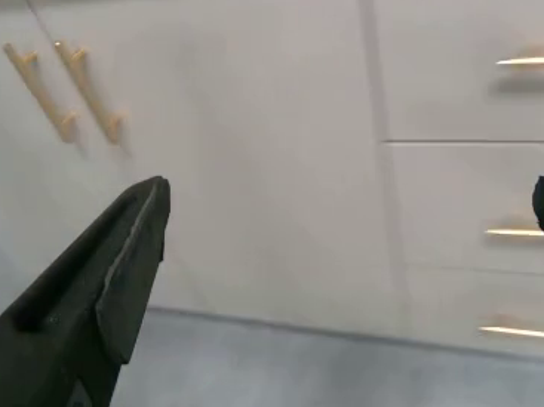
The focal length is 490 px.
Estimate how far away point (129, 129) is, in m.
0.671
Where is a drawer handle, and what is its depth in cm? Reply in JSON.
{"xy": [22, 61], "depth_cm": 61.0}
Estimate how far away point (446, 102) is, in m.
0.521
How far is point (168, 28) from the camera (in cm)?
54.5
